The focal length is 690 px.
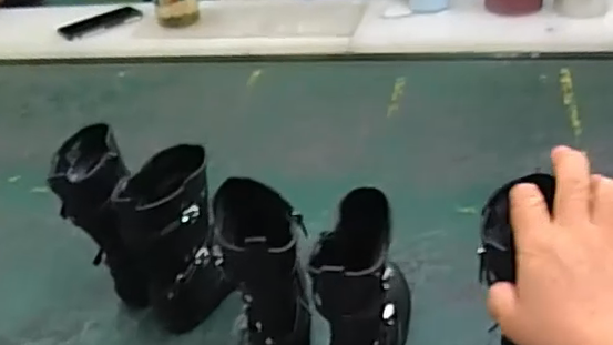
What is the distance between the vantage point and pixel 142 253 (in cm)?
61.9

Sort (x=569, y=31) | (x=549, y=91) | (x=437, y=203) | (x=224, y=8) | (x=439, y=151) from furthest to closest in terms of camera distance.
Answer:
(x=224, y=8)
(x=569, y=31)
(x=549, y=91)
(x=439, y=151)
(x=437, y=203)

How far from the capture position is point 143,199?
61.9cm

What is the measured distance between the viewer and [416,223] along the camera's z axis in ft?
2.66

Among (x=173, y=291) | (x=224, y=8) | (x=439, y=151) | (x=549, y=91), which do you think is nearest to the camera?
(x=173, y=291)

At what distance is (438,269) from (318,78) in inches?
21.43

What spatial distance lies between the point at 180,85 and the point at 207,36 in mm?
162

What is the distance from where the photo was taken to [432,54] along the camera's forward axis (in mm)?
1220

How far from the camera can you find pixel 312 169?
0.93 metres

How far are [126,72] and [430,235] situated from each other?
0.75 m

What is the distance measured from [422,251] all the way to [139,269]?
318 millimetres

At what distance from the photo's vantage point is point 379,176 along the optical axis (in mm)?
897

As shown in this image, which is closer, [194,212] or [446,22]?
[194,212]

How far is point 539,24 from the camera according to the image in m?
1.20

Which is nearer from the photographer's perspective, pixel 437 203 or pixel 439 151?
pixel 437 203

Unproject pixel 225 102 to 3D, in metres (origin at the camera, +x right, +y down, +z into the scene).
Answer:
(-0.137, -0.119, 1.165)

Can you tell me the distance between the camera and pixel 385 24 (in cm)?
127.5

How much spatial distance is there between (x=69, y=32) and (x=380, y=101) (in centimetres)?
71.7

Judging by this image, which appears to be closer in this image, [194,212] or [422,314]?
[194,212]

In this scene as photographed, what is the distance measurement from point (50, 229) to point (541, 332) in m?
0.65

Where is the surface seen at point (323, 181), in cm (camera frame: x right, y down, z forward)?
(2.2, 1.2, 90.2)

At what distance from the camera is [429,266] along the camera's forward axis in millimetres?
747

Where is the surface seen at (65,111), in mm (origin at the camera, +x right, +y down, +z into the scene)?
(-404, -102, 1149)
